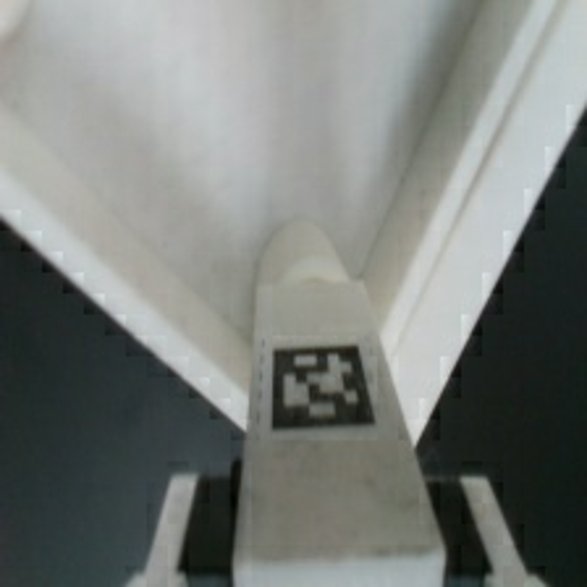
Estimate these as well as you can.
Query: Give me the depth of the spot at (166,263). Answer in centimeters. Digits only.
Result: 14.5
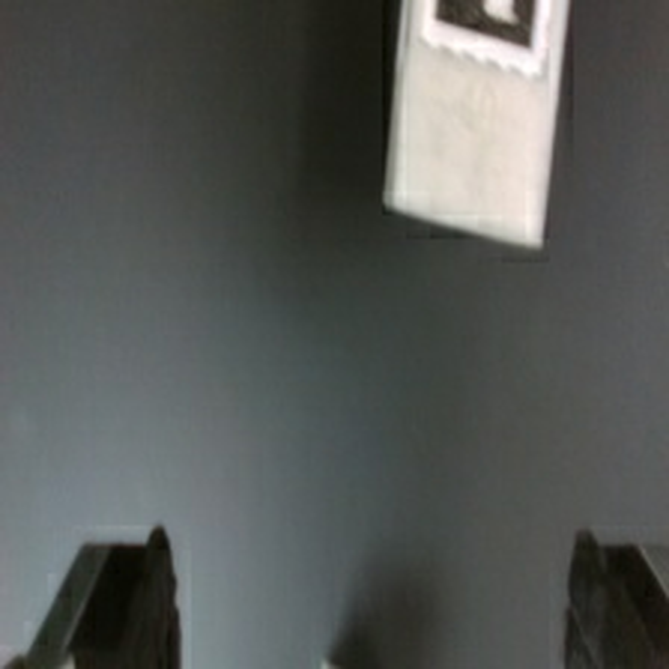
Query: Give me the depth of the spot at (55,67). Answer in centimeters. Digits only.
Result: 13.0
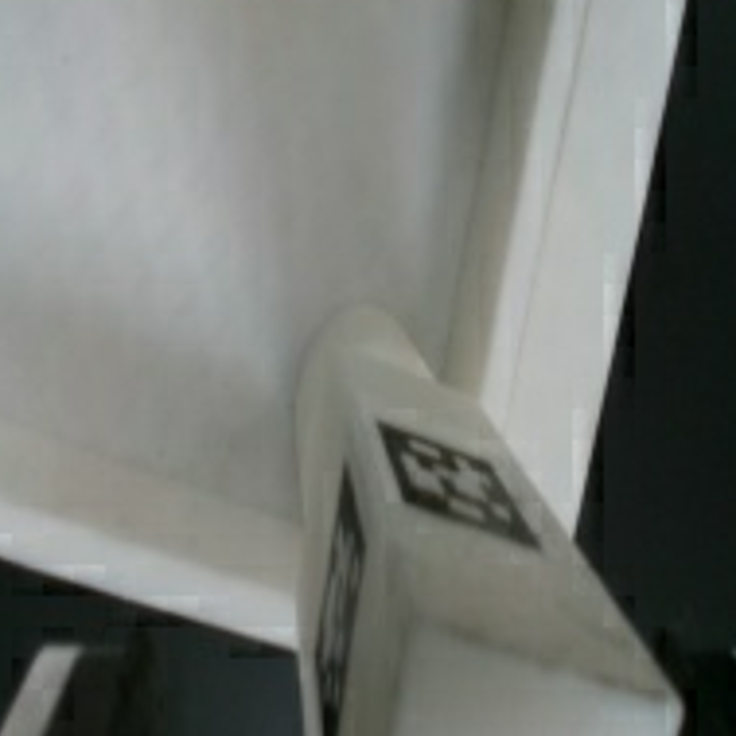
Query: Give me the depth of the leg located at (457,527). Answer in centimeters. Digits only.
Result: 7.8
